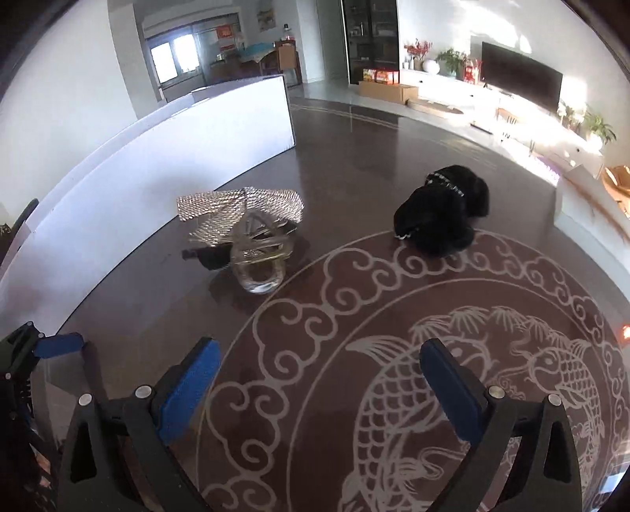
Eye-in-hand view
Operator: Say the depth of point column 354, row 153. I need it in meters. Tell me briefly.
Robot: 0.271 m, roughly.
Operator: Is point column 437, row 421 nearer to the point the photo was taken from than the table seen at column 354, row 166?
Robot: yes
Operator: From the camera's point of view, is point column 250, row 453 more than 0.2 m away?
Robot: no
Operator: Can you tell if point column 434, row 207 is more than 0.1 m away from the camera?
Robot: yes
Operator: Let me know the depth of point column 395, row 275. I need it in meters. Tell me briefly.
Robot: Somewhere near 0.157 m.
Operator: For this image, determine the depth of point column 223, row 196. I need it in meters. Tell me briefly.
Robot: Somewhere near 0.142 m.
